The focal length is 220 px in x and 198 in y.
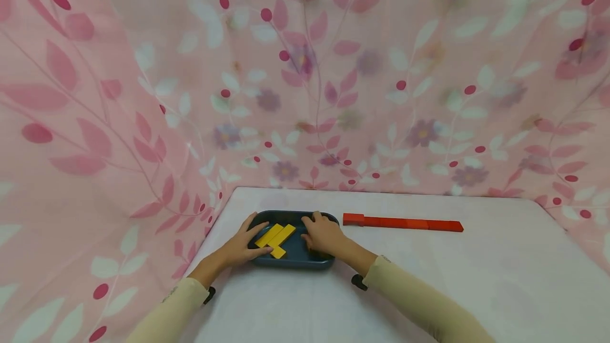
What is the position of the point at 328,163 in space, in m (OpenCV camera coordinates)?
(0.070, -0.031, 0.710)

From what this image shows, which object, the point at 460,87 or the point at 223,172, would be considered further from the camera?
the point at 223,172

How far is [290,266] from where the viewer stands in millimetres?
550

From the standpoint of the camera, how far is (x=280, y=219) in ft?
2.15

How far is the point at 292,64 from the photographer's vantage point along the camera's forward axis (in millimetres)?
518

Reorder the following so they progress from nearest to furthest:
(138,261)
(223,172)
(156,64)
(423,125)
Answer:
(138,261), (156,64), (423,125), (223,172)

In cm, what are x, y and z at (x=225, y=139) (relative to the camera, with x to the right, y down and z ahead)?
(-25.2, -11.0, 68.6)

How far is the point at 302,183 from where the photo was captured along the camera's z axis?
783 millimetres

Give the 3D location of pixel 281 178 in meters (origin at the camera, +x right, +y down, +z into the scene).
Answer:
(-0.091, 0.025, 0.785)

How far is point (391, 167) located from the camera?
701 millimetres

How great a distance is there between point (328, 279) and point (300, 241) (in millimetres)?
124

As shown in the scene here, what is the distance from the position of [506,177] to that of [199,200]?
0.88 m

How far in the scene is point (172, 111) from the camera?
52.0cm

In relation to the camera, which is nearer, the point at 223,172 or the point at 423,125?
the point at 423,125

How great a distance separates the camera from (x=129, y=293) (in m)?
0.40

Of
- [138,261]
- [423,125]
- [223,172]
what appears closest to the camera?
[138,261]

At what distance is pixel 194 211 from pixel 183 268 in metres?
0.16

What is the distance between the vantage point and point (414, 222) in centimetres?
63.7

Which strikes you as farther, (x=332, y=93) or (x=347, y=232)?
(x=347, y=232)

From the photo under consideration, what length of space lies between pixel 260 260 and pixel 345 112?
475 mm

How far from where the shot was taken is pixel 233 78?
1.858 feet

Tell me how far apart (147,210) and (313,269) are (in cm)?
38.5

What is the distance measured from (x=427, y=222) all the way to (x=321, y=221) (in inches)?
12.50
